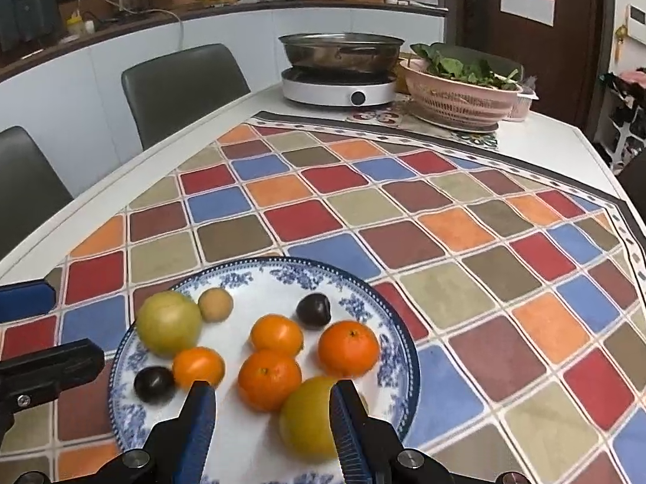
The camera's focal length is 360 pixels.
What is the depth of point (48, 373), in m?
0.11
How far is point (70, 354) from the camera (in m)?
0.12
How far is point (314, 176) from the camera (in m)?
0.45
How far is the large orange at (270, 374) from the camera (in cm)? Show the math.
Real size ≈ 3.9 cm
Endpoints: (246, 403), (287, 355)
Size in the image = √((287 - 246)² + (403 - 355)²) = 63 px
Depth = focal length · real size / size in the image = 360 · 3.9 / 63 = 22.3 cm
